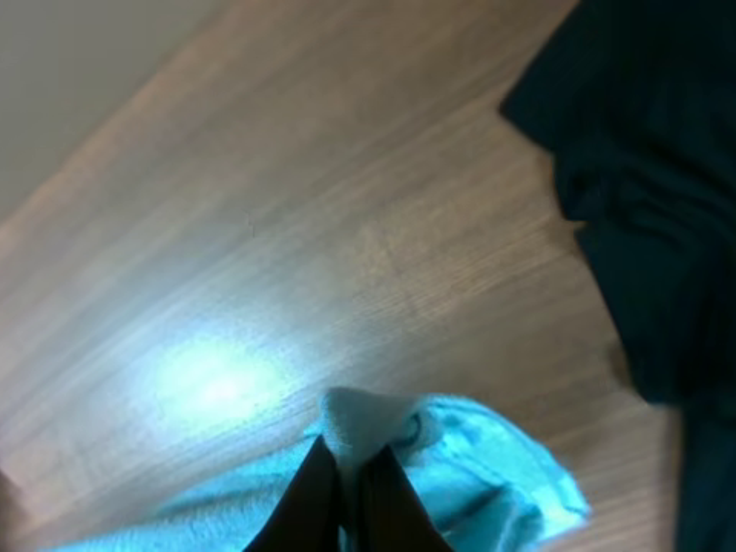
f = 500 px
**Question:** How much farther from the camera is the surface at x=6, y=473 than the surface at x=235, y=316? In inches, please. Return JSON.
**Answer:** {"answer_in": 4.9}

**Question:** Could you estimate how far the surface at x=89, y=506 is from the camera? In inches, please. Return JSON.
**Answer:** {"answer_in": 21.7}

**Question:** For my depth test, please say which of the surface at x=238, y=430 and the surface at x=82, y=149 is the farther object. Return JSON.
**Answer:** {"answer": "surface at x=82, y=149"}

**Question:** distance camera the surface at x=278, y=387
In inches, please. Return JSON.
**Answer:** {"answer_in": 18.2}

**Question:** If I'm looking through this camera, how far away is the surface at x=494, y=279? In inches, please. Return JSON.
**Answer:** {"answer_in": 15.5}

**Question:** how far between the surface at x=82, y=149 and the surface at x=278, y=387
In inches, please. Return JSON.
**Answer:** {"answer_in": 15.1}

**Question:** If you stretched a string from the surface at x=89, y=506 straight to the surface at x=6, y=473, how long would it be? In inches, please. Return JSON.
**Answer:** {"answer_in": 6.1}

